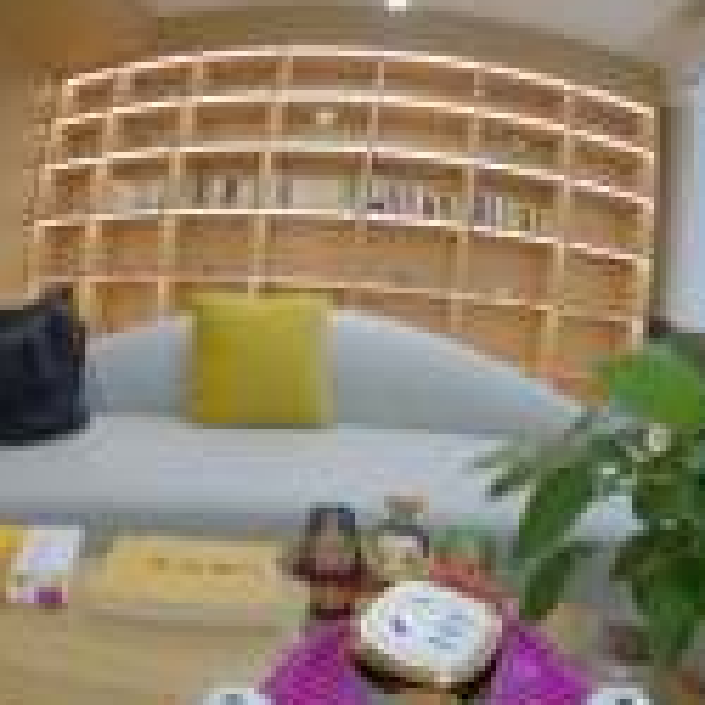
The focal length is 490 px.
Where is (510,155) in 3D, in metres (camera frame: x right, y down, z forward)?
(0.903, -1.229, 2.727)

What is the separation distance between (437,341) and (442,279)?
140.2cm

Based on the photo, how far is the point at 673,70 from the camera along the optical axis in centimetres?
219.9

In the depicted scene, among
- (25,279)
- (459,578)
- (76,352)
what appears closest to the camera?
(459,578)

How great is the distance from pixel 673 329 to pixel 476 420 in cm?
200.3

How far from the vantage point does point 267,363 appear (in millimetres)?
1306

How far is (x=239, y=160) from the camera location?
279.3 cm

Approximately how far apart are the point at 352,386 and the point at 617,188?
2.265 meters

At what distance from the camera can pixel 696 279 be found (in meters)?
2.392

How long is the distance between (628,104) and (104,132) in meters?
3.165

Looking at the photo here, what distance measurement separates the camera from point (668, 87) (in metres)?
2.306

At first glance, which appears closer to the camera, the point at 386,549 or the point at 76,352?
the point at 386,549

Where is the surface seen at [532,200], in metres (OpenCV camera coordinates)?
(1.062, -0.965, 2.788)

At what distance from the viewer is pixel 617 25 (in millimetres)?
2042

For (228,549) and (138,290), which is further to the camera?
(138,290)

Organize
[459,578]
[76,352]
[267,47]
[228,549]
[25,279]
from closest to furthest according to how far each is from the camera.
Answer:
[459,578] < [228,549] < [76,352] < [267,47] < [25,279]

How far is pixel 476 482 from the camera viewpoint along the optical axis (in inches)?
37.96

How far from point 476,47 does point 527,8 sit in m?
0.404

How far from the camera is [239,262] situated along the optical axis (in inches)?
112.41

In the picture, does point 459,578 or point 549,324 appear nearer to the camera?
point 459,578

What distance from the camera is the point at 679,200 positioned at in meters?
2.459

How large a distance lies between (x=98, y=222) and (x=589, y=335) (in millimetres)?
3131

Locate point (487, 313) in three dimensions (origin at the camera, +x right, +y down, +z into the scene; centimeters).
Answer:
(78.3, -24.4, 282.2)
